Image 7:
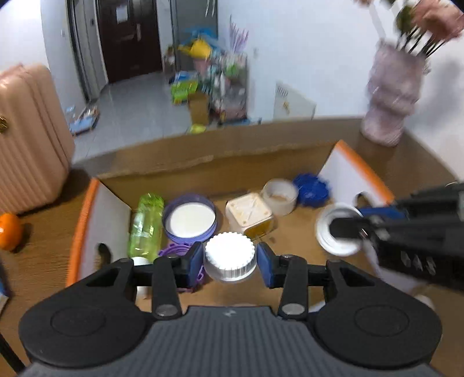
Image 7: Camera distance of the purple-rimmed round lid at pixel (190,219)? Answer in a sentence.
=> The camera is 10.2 inches from the purple-rimmed round lid at pixel (190,219).
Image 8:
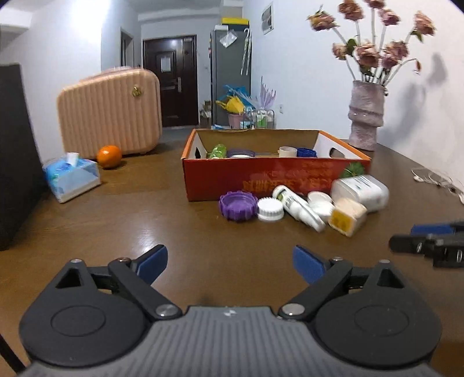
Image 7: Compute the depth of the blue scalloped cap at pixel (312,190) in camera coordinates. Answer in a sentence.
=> The camera is 10.7 inches from the blue scalloped cap at pixel (312,190).
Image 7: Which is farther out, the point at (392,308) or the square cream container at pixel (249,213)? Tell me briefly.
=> The square cream container at pixel (249,213), I'd say.
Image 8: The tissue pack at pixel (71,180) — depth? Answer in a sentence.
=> The depth is 13.1 inches.
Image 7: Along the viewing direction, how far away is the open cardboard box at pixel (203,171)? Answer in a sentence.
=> The depth is 10.1 inches.
